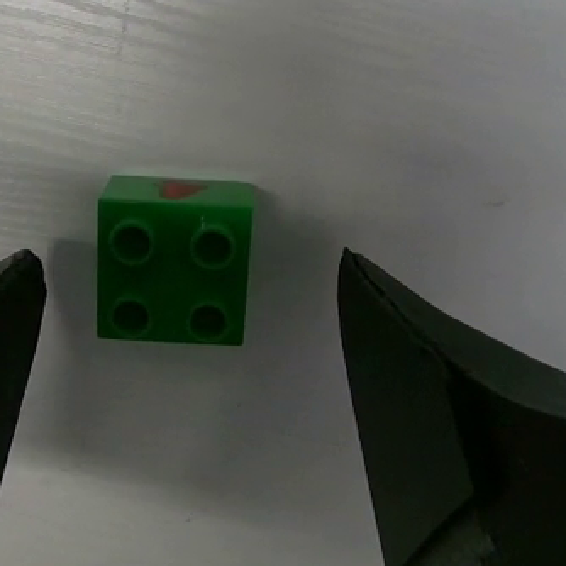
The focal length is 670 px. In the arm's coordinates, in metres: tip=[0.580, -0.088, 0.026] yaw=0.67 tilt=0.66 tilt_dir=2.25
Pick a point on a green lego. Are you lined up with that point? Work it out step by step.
Green lego: at (173, 238)
Going straight down, the gripper lands at: (189, 266)
Gap right in the image ≈ -0.003 m
Gap up in the image ≈ 0.010 m
Image right, in the arm's axes = (cos(yaw), sin(yaw)) = (cos(0.67), sin(0.67)) = (0.784, 0.621)
Image up, in the arm's axes = (-sin(yaw), cos(yaw)) = (-0.621, 0.784)
Move = gap right × image right + gap up × image up = -0.003 × (0.784, 0.621) + 0.010 × (-0.621, 0.784) = (-0.009, 0.006) m
New position = tip + move = (0.580, -0.088) + (-0.009, 0.006) = (0.571, -0.082) m
Distance to move = √((-0.009)² + 0.006²) = 0.011 m
Lined up (within 0.02 m)? 0.011 < 0.02, so yes
